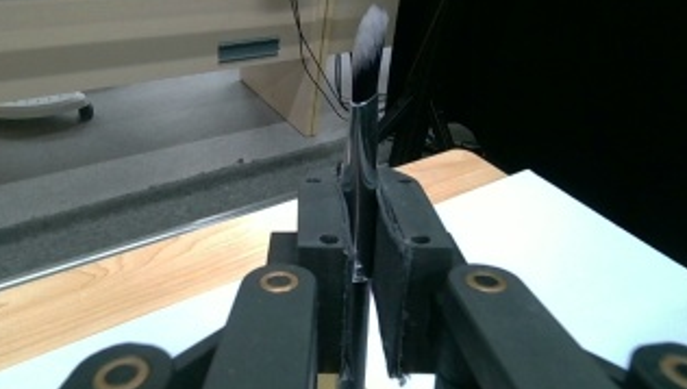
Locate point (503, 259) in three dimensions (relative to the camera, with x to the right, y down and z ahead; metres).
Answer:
(0.155, 0.063, 0.477)

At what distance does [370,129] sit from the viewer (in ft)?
0.317

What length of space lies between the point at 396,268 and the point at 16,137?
1.878 m

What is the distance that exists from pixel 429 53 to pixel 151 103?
1132mm

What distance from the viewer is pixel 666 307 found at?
45.5 centimetres

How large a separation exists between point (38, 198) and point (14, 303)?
1.151 m

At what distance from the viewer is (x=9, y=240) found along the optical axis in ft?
3.926

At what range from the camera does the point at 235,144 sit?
5.575 feet

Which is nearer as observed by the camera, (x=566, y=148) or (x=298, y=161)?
(x=566, y=148)

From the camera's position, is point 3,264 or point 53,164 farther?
point 53,164

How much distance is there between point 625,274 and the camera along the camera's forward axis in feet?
1.586

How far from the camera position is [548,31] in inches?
49.79

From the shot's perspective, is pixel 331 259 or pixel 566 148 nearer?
pixel 331 259

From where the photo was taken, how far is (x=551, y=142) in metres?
1.345

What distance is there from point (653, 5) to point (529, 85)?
1.187 ft

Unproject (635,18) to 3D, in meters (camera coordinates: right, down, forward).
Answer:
(0.643, -0.390, 1.075)

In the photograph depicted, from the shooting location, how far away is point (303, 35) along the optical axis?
1.533 meters

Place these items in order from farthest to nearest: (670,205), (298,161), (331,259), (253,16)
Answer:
1. (298,161)
2. (253,16)
3. (670,205)
4. (331,259)

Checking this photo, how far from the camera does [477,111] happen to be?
1555 millimetres

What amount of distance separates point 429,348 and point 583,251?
0.481m

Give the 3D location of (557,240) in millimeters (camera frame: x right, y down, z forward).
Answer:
(224, 48, 514)

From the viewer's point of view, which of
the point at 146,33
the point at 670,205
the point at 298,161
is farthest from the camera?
the point at 298,161

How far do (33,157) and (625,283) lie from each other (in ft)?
5.423
